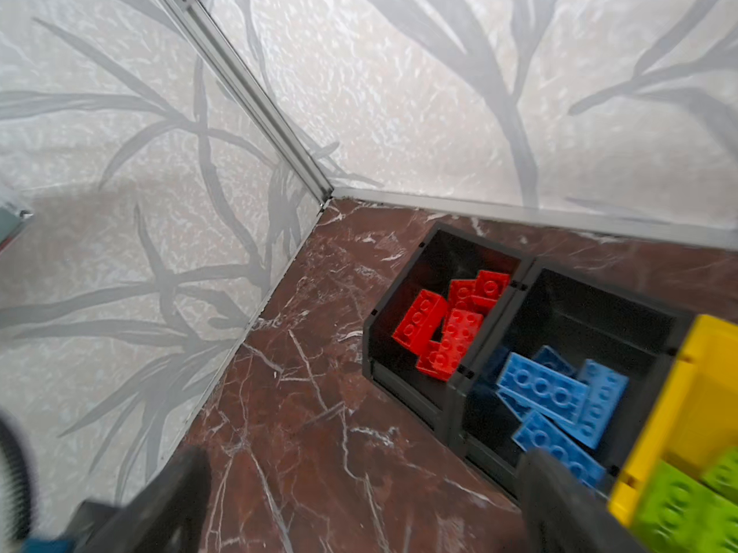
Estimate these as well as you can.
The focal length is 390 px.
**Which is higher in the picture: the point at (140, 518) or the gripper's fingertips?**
The gripper's fingertips are higher in the picture.

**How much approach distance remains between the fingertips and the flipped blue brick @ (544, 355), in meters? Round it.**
0.22m in the pointing direction.

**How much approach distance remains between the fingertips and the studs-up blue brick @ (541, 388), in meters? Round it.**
0.19m in the pointing direction.

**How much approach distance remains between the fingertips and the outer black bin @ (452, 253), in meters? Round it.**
0.35m in the pointing direction.

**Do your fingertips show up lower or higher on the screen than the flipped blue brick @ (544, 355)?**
In the shot, the fingertips appear lower than the flipped blue brick @ (544, 355).

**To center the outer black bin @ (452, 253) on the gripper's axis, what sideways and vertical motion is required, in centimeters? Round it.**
Move the gripper 11cm right and 14cm down.

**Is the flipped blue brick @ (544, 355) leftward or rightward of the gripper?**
Looks like right.

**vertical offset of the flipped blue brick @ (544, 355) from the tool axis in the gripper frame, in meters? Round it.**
You'd move 0.17m down.

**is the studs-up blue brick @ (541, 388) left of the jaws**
No

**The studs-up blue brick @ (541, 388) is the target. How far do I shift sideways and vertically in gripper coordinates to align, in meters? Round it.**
Move the gripper 0.16m right and 0.17m down.

